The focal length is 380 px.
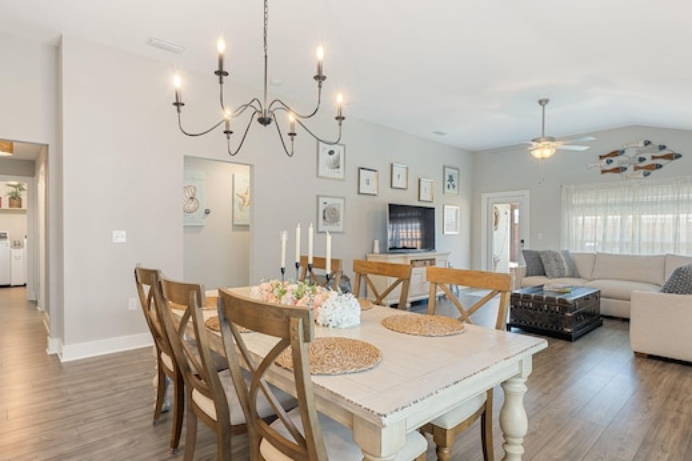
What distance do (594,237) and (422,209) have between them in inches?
112

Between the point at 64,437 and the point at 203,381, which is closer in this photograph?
the point at 203,381

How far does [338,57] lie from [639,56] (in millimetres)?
2564

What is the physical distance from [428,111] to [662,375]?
3829 millimetres

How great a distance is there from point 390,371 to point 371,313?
87 cm

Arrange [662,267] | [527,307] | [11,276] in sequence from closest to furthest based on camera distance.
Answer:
[527,307], [662,267], [11,276]

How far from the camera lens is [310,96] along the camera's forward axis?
4.85 meters

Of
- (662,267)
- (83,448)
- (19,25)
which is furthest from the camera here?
(662,267)

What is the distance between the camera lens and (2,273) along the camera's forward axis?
7201mm

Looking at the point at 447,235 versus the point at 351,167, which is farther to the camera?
the point at 447,235

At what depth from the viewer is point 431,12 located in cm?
292

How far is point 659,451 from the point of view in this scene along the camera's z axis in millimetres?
2139

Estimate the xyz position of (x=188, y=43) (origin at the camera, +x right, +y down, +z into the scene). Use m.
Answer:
(-1.41, -1.67, 3.36)

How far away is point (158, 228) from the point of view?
379cm

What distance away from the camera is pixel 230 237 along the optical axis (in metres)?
5.44

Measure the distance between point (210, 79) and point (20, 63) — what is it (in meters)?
1.64

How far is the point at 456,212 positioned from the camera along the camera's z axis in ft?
25.6

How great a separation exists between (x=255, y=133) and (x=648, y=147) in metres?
5.90

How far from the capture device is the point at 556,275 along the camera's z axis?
5.94 meters

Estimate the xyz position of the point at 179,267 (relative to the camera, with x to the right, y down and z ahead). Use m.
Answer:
(-1.77, 0.39, 3.94)

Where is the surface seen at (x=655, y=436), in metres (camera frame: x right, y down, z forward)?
(1.75, 1.17, 2.29)

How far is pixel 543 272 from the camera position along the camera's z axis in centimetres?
611

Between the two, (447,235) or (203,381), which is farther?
(447,235)
